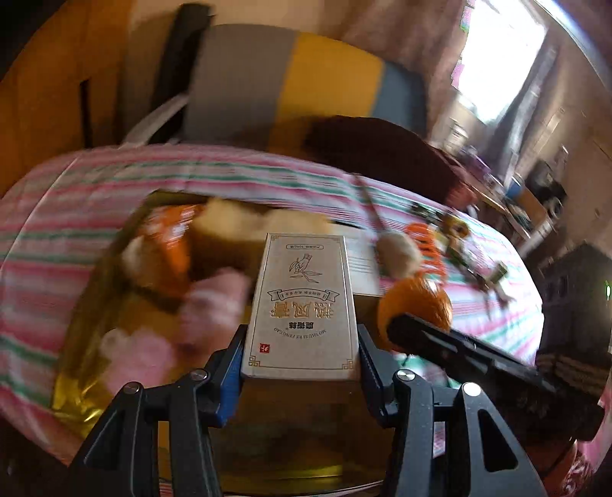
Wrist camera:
Operator: Does the orange located at (413,296) appear somewhere other than right of the photo's centre?
A) yes B) no
Robot: B) no
Operator: Which way should the camera pan to bring the orange located at (413,296) to the middle of the frame: right or left?
A) left B) right
Robot: B) right
